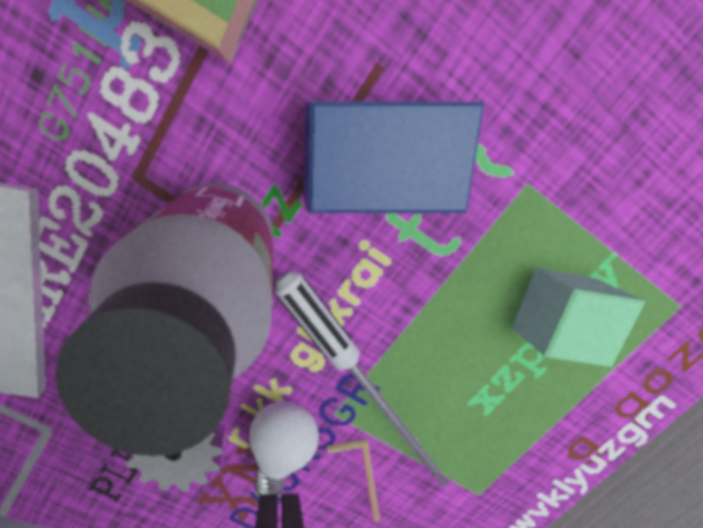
Does the camera see the surface at (595, 73) from a shorter distance than the hex key near (367, 470)? Write 1 for yes and 0 for no.
=> 1
Say the depth of the bottle near (171, 324). In inches, please. A rough figure will do.
=> Close to 3 in.
What's the depth to the block near (390, 156)? In inches, please. A rough figure will do.
=> I'd say 6 in.
Estimate the distance from the camera to the bulb near (281, 444). In inches, please. A rough figure will do.
=> 7 in, roughly.
Say the depth of the screwdriver near (338, 348). In inches, please. A rough figure will do.
=> Somewhere near 7 in.
